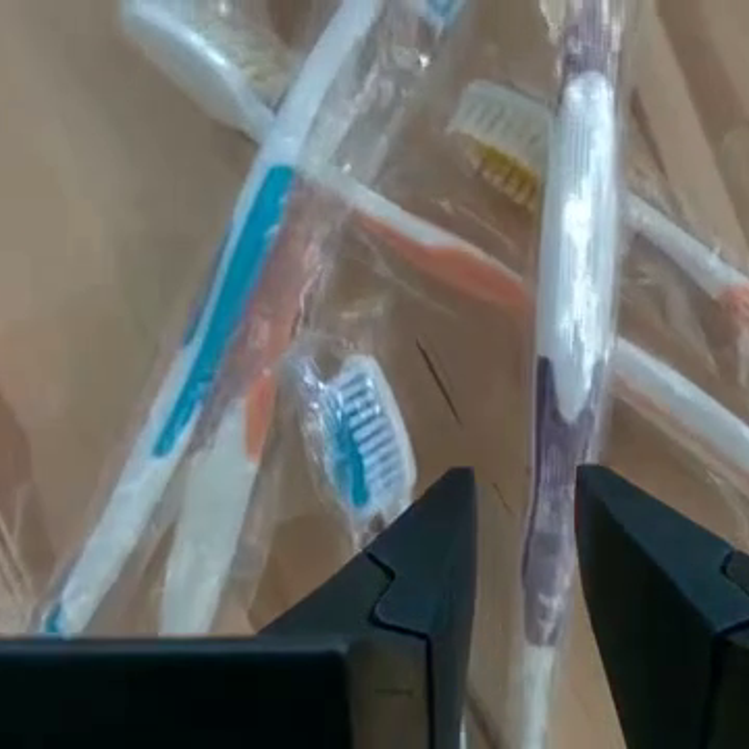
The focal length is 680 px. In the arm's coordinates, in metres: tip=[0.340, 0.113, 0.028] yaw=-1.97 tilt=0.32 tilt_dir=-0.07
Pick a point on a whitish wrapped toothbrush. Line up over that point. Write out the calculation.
Whitish wrapped toothbrush: at (573, 313)
Where the gripper would land: (537, 466)
Error right in the image ≈ 0.006 m
Error up in the image ≈ 0.029 m
Image right, in the arm's axes = (cos(yaw), sin(yaw)) = (cos(-1.97), sin(-1.97)) = (-0.389, -0.921)
Image up, in the arm's axes = (-sin(yaw), cos(yaw)) = (0.921, -0.389)
Move = error right × image right + error up × image up = 0.006 × (-0.389, -0.921) + 0.029 × (0.921, -0.389) = (0.024, -0.017) m
Target = tip + move = (0.340, 0.113) + (0.024, -0.017) = (0.364, 0.096) m
Distance to move = √(0.024² + (-0.017)²) = 0.029 m
Lined up to begin with (within 0.02 m)? 0.029 ≥ 0.02, so no
